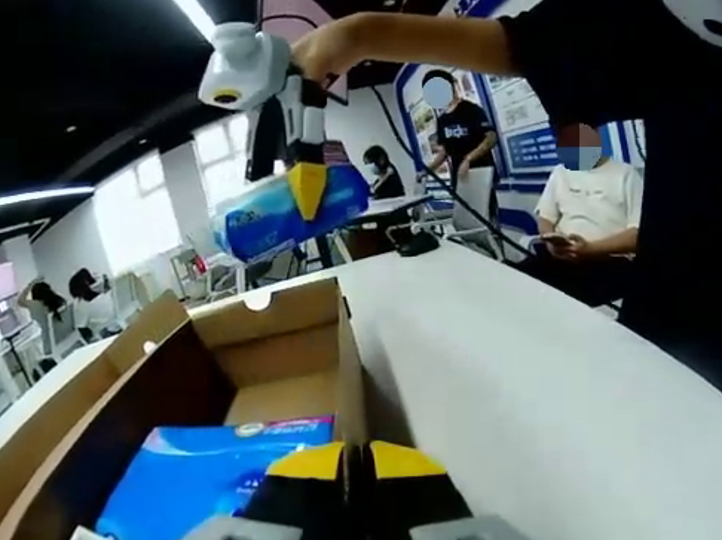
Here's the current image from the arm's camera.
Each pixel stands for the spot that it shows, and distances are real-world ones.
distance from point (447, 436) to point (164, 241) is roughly 486 cm
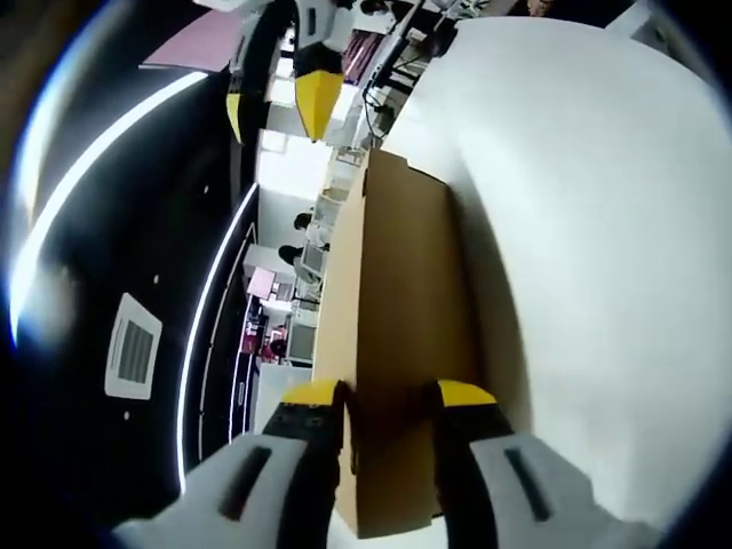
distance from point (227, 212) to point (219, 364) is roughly 349 cm
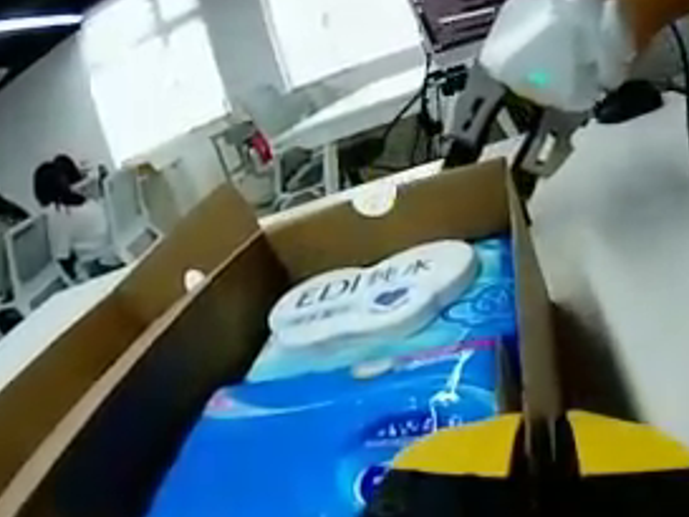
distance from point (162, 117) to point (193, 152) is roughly 47 cm
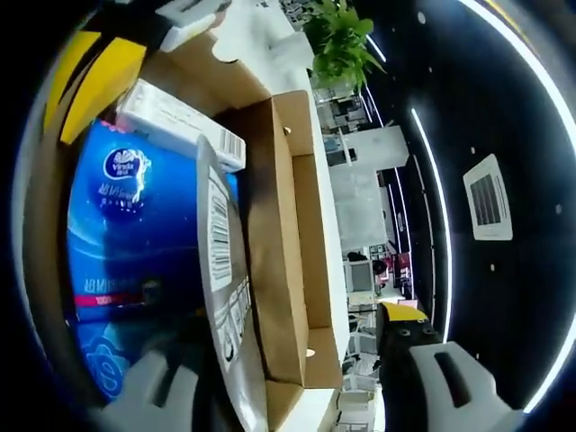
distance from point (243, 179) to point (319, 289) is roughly 19 cm
